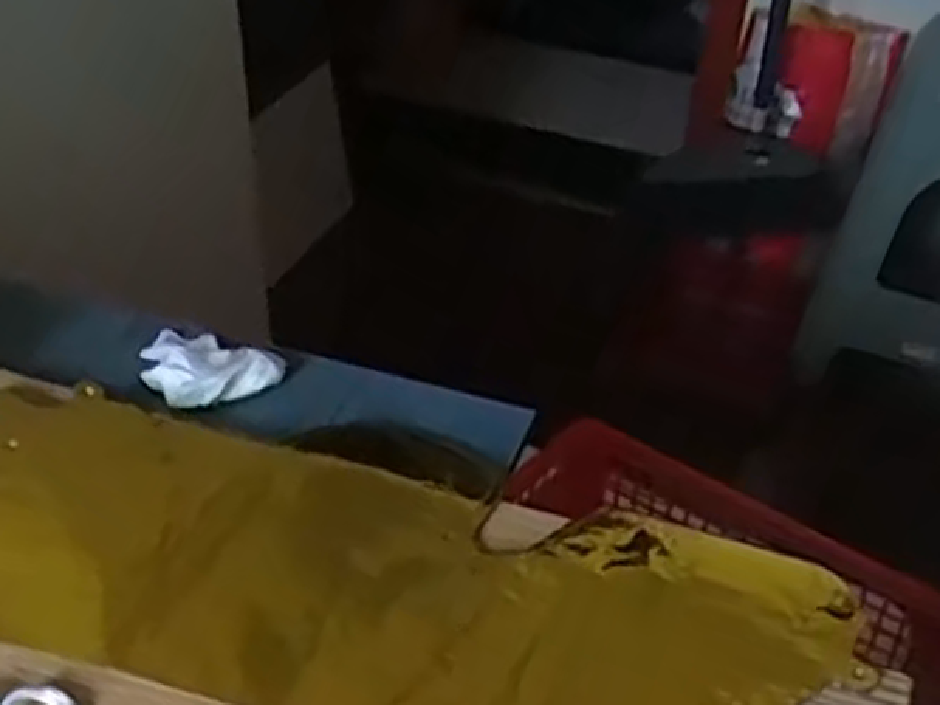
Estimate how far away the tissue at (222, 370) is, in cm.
66.5
